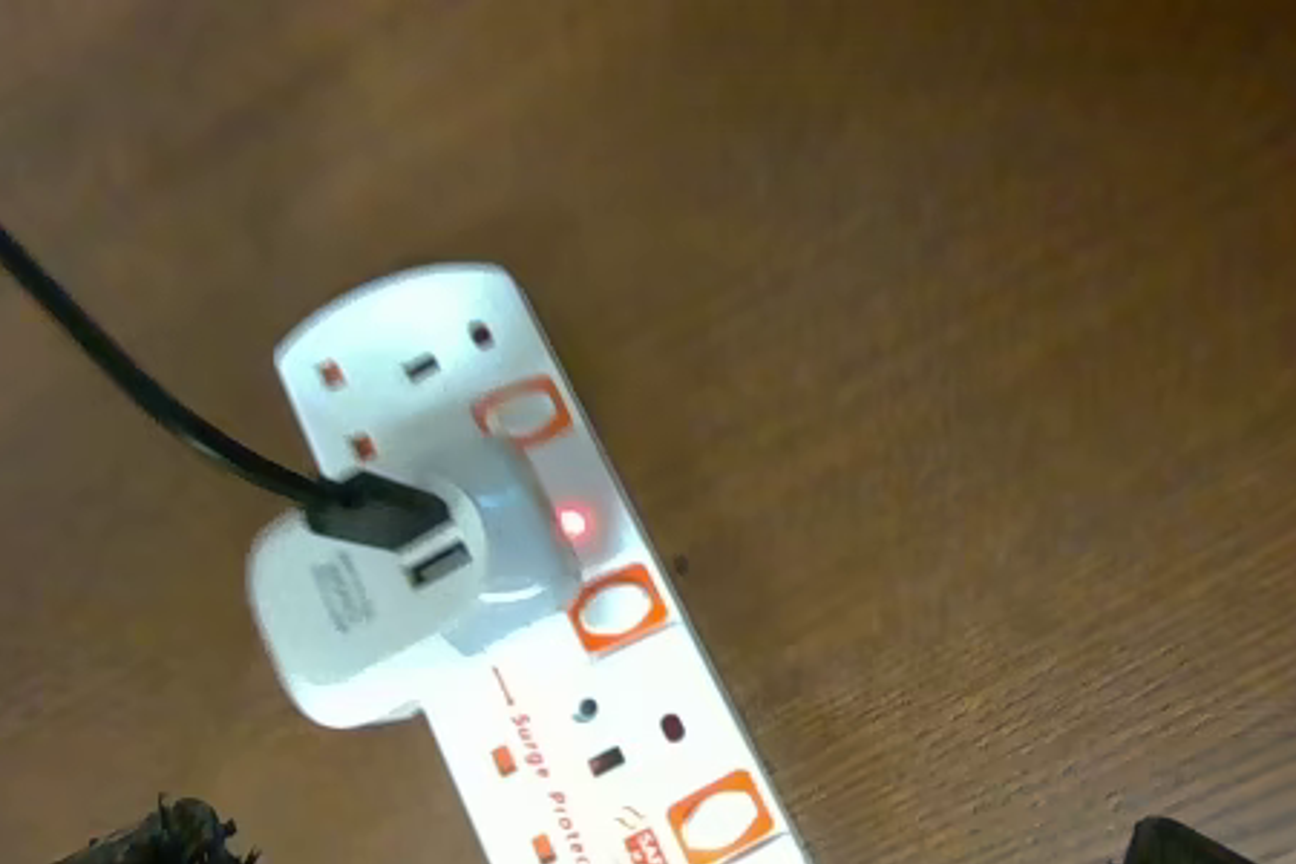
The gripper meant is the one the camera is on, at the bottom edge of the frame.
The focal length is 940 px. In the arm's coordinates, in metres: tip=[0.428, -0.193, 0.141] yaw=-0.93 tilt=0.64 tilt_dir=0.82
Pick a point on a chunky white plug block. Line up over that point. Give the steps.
Chunky white plug block: at (525, 637)
Going straight down, the gripper lands at: (754, 770)
Gap right in the image ≈ -0.052 m
Gap up in the image ≈ 0.030 m
Image right, in the arm's axes = (cos(yaw), sin(yaw)) = (cos(-0.93), sin(-0.93)) = (0.598, -0.802)
Image up, in the arm's axes = (-sin(yaw), cos(yaw)) = (0.802, 0.598)
Move = gap right · image right + gap up · image up = -0.052 · (0.598, -0.802) + 0.030 · (0.802, 0.598) = (-0.007, 0.060) m
New position = tip + move = (0.428, -0.193) + (-0.007, 0.060) = (0.421, -0.133) m
Distance to move = √((-0.007)² + 0.060²) = 0.060 m
Lined up to begin with (within 0.02 m)? 0.060 ≥ 0.02, so no
